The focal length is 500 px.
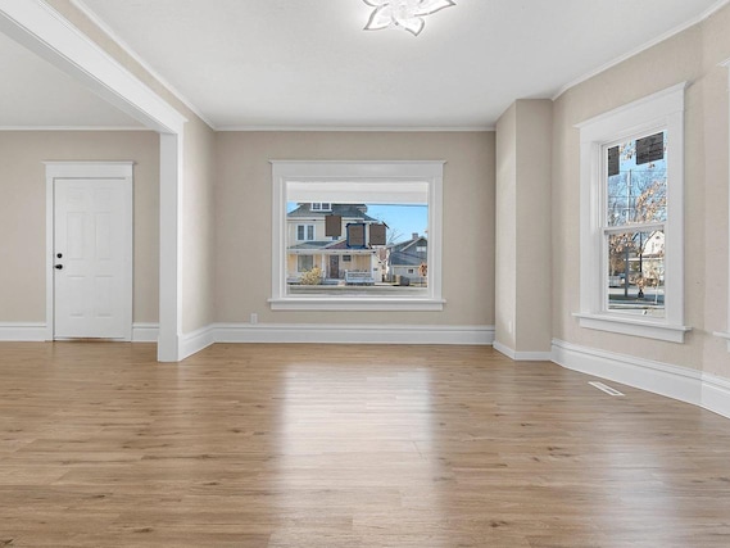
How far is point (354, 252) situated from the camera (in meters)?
6.70

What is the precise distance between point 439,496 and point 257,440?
1.15 meters

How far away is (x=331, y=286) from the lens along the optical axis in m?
6.62

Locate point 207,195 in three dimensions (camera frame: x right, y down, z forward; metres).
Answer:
(-1.92, -0.95, 6.07)

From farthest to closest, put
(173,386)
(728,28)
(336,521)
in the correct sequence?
(173,386) > (728,28) > (336,521)

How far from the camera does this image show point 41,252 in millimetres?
6516

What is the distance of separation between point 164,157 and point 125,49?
1356 millimetres

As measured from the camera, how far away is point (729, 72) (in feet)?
10.7

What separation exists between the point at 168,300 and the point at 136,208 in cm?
193

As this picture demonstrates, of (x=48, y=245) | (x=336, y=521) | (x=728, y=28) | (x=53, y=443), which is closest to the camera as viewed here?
(x=336, y=521)

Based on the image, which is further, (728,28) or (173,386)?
(173,386)

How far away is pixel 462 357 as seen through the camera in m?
5.45

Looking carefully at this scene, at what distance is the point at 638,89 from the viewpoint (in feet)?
13.4

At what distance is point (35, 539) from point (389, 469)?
1444mm

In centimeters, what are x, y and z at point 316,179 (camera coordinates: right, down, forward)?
(-63, -122, 641)

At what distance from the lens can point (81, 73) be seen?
348 cm

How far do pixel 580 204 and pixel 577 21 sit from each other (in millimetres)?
1747

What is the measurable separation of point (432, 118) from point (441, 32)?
7.20 feet

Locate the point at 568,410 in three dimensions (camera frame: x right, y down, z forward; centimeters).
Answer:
(142, 95, 347)

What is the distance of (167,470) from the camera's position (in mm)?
2402

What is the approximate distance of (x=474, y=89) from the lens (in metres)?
4.91

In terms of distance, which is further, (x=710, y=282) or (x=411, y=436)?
(x=710, y=282)

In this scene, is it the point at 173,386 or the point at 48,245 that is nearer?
the point at 173,386
